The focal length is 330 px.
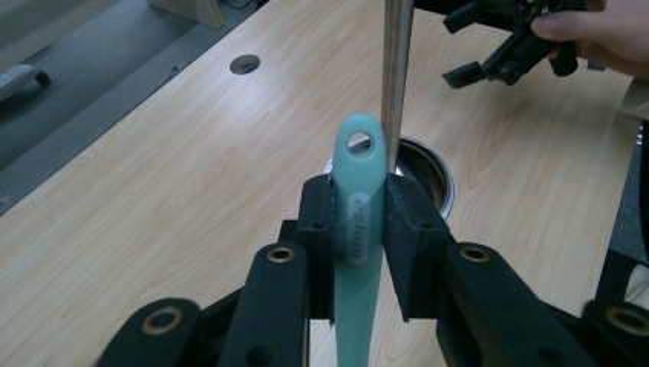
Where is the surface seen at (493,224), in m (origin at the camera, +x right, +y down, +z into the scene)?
(0.174, 0.042, 0.341)

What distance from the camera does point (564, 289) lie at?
0.300m

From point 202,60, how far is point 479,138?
433 millimetres

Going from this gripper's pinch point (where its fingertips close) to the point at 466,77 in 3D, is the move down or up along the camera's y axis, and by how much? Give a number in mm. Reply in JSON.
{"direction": "up", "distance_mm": 122}

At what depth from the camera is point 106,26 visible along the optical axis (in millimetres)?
1741

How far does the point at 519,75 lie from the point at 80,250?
0.505 meters

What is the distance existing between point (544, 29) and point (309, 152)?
0.268 m

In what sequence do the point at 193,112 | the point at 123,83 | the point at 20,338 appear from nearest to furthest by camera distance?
the point at 20,338
the point at 193,112
the point at 123,83

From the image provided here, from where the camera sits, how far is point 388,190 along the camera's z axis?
104 millimetres

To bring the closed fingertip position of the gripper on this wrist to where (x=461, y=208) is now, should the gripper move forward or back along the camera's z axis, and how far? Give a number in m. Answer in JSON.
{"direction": "forward", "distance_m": 0.240}

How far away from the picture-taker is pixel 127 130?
18.31 inches

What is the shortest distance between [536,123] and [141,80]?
1561 mm

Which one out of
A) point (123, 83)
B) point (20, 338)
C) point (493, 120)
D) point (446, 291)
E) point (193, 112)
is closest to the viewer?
point (446, 291)

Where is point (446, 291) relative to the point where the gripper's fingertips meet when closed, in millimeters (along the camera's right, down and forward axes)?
(18, 17, -39)

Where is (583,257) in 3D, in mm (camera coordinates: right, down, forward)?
(246, 70, 313)

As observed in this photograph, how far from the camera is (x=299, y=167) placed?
40.4 cm

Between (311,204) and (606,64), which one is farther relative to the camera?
(606,64)

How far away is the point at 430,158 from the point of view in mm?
388

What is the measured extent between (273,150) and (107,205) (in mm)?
210

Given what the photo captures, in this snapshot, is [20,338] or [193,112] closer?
[20,338]

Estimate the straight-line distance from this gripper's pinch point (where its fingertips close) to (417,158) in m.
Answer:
0.297

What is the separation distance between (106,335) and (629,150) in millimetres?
584

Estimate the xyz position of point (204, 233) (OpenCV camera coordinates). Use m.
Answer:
(-0.134, 0.055, 0.369)

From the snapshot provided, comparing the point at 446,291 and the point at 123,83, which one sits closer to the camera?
the point at 446,291

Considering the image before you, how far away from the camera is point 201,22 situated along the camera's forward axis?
5.464 feet

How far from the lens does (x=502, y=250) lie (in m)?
0.325

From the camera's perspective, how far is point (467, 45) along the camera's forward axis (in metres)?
0.490
